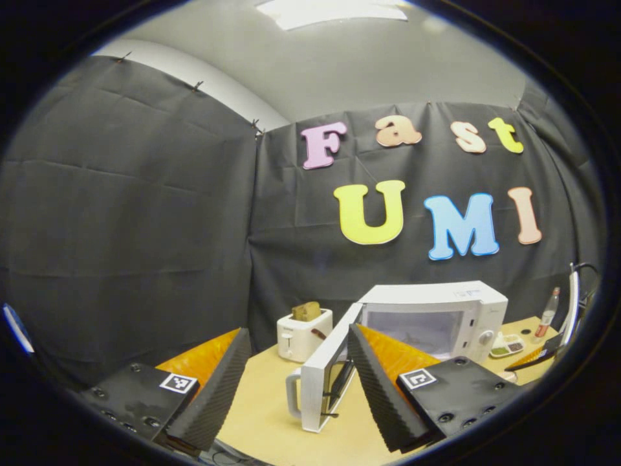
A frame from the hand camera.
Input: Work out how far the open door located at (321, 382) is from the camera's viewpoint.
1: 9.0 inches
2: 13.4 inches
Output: 1
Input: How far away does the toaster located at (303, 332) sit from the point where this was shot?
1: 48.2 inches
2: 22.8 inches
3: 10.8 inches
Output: 2
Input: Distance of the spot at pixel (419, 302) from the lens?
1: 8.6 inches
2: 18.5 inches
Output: 2
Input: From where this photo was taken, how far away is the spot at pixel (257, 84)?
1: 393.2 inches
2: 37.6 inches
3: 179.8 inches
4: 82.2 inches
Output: 4
